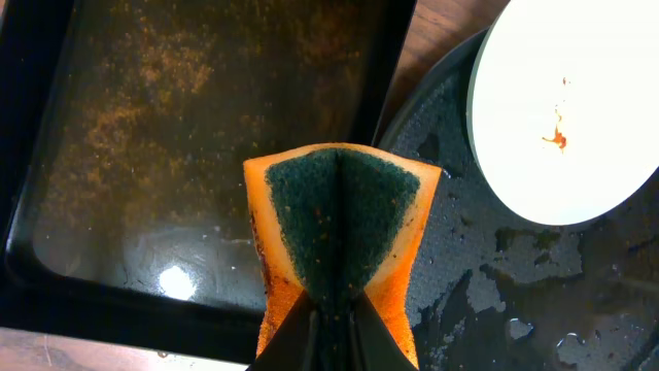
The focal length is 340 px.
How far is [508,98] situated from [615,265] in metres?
0.192

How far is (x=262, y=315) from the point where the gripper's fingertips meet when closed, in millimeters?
148

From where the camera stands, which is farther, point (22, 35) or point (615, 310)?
point (615, 310)

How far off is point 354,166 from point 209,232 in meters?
0.158

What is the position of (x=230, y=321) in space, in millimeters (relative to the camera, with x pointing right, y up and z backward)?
(-67, -88, -218)

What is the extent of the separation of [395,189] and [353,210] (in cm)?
1.2

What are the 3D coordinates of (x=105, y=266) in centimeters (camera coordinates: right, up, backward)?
(-13.8, -4.9, -20.1)

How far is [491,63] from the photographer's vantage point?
20.6 cm

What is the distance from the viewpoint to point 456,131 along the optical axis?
0.803ft

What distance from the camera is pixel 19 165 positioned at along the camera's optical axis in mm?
179

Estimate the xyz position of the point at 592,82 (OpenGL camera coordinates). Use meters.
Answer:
(0.192, 0.076, -0.244)

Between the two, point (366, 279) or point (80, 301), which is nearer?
point (366, 279)

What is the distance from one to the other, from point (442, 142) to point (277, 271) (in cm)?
19.2

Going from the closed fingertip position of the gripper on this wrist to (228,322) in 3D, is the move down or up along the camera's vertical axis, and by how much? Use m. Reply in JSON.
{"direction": "down", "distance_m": 0.055}

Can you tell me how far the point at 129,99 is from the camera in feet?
0.641

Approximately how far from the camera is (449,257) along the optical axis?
0.834 ft

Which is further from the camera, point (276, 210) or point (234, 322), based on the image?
point (234, 322)

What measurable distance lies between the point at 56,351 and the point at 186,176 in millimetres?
134

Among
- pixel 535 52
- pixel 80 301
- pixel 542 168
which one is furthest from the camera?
pixel 542 168

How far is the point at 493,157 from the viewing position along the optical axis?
231 mm

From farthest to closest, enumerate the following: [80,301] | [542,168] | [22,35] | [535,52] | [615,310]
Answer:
[615,310] → [542,168] → [535,52] → [80,301] → [22,35]

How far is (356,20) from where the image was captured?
0.220 metres

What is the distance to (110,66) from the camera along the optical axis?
192 millimetres

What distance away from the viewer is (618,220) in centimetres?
28.7

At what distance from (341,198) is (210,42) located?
0.169 metres

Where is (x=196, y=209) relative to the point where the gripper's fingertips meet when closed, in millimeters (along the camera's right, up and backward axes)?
(-85, 19, -115)

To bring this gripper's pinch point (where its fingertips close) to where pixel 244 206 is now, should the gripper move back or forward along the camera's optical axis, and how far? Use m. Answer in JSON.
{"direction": "forward", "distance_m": 0.121}
